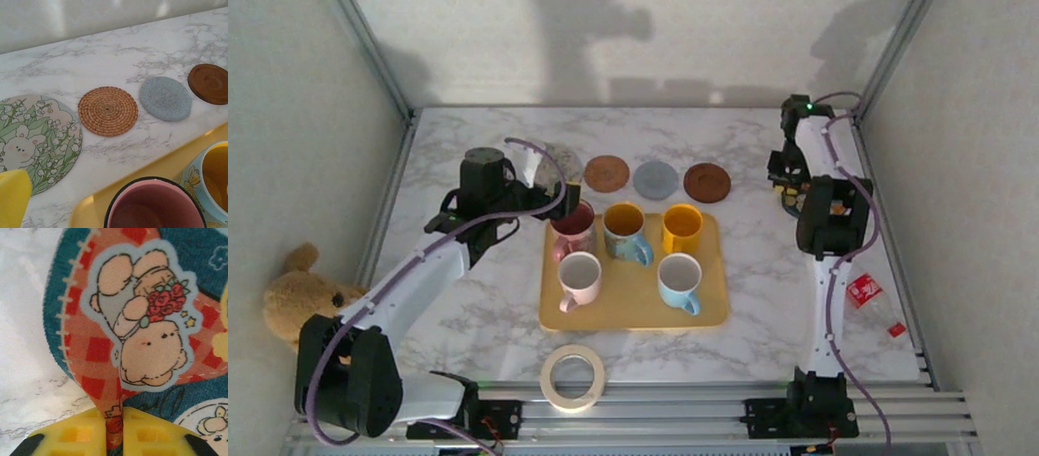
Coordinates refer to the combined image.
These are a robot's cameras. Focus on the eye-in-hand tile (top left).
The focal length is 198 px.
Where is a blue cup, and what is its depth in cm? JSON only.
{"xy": [218, 176], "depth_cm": 28.0}
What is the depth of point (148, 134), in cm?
34.3
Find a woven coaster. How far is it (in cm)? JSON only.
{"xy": [108, 111], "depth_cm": 35.4}
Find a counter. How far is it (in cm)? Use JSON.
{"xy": [117, 55], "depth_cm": 44.2}
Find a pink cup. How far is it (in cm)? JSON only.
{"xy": [155, 216], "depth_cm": 26.0}
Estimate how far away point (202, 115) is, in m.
0.380
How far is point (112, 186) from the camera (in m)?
0.282
